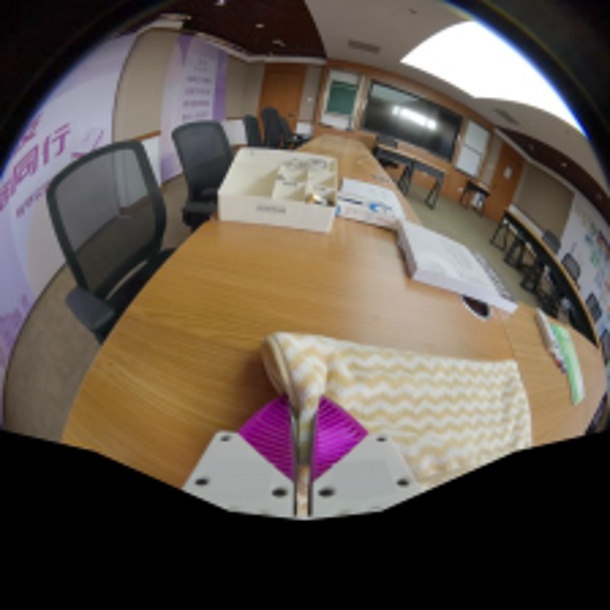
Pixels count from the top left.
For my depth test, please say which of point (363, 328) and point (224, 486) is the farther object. point (363, 328)
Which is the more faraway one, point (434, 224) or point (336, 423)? point (434, 224)
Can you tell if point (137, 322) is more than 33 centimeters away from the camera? no
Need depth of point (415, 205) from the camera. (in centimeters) 329.3
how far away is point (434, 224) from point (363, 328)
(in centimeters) 330.2
